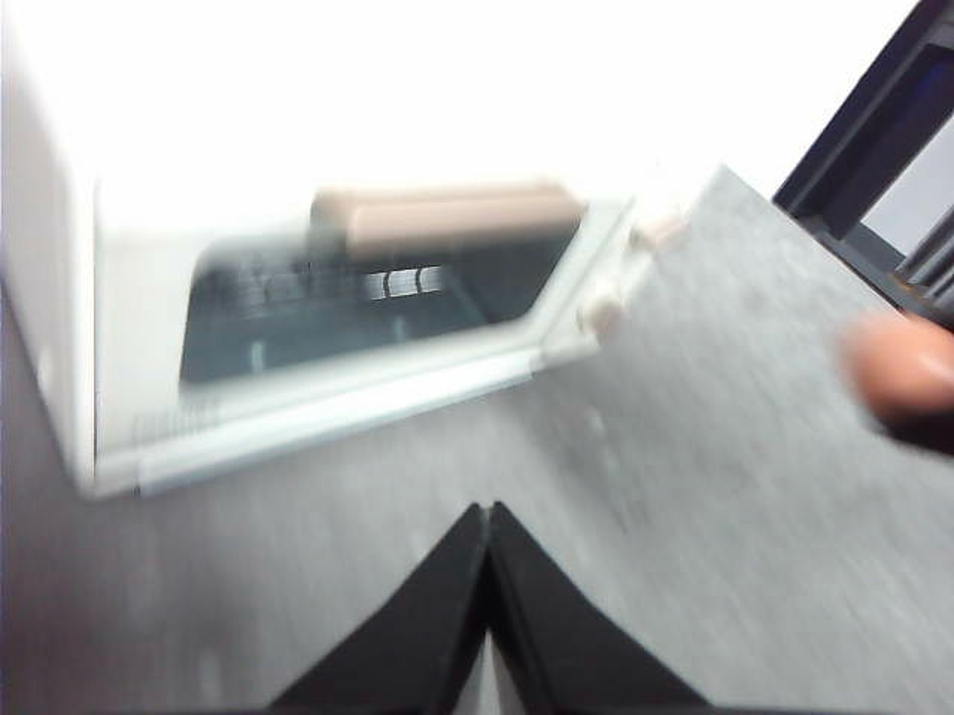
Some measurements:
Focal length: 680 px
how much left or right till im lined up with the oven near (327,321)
left by 4.4 in

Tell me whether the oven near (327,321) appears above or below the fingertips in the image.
above

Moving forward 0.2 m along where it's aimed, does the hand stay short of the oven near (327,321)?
yes

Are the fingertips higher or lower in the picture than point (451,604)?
higher

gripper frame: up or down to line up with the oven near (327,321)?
down

